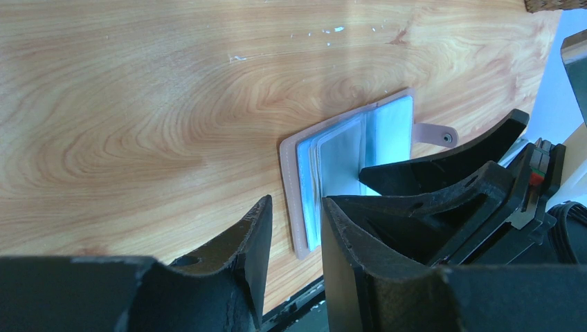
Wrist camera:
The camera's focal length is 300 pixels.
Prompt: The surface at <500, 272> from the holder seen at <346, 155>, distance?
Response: 20.2 cm.

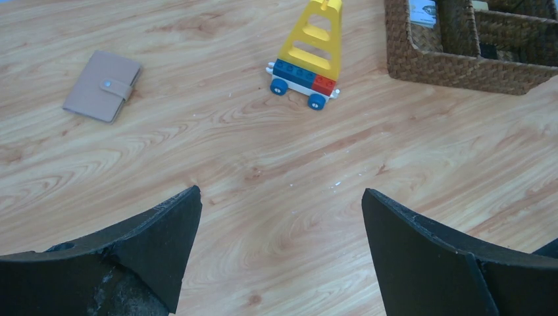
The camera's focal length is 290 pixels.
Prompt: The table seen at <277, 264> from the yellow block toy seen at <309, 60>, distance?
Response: 28.9 cm.

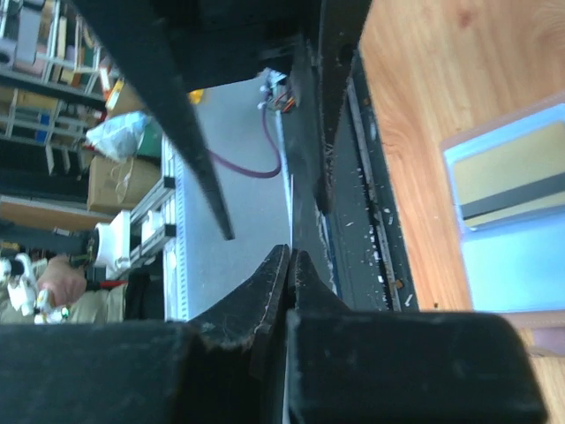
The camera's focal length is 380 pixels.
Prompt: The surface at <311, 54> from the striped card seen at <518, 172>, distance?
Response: 20.7 cm.

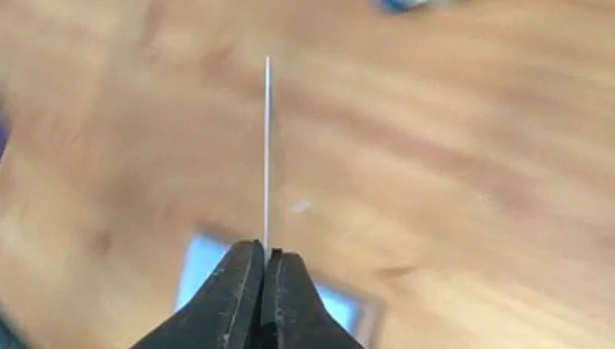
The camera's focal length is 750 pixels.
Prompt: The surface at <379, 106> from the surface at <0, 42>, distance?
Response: 46.7 cm.

